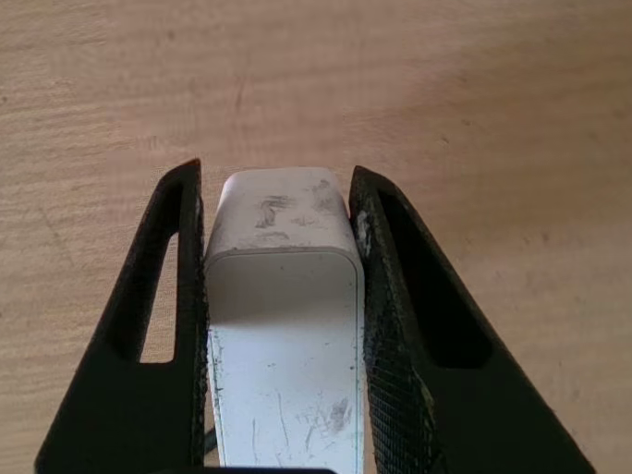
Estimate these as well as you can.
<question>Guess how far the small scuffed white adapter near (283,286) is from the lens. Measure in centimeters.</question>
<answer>about 11.2 cm</answer>
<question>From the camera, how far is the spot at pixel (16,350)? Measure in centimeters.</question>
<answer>about 18.7 cm</answer>
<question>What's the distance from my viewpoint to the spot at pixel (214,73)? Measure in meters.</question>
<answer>about 0.183 m</answer>
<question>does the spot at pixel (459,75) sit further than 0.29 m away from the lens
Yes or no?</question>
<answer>no</answer>
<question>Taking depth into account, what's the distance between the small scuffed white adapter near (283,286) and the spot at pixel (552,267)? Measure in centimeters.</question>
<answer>about 13.2 cm</answer>
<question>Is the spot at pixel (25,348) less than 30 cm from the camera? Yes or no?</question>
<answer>yes</answer>
